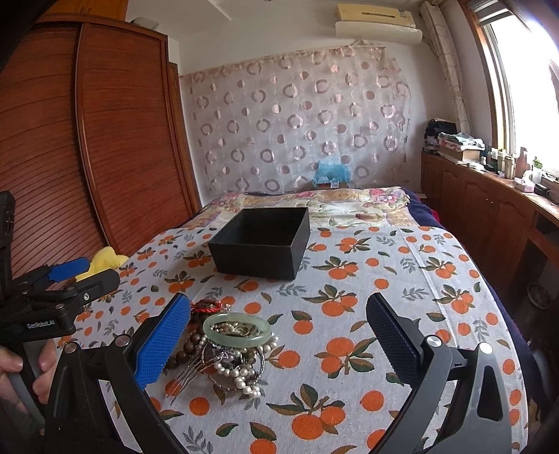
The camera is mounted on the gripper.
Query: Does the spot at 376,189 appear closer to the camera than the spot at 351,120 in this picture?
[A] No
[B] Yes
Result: B
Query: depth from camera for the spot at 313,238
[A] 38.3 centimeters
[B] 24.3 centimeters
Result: A
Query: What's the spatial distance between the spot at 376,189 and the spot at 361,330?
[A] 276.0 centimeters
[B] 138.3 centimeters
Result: B
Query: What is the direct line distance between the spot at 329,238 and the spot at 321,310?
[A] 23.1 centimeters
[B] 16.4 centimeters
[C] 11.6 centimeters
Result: B
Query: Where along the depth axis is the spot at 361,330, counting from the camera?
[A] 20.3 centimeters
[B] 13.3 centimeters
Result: A
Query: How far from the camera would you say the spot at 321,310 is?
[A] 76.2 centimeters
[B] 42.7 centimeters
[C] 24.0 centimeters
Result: C
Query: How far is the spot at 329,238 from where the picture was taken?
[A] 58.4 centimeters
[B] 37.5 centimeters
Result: B
